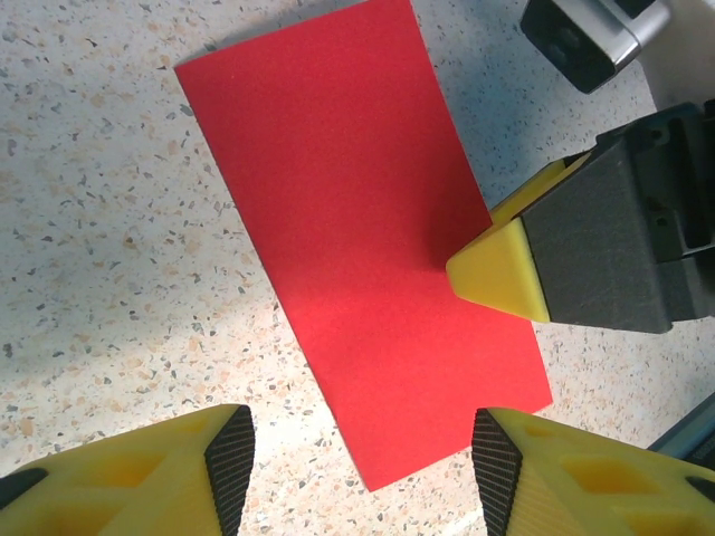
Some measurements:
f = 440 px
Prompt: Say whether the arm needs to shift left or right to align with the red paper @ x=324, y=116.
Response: left

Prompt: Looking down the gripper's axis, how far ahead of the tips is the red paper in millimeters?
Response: 110

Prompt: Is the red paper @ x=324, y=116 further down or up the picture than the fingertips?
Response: up

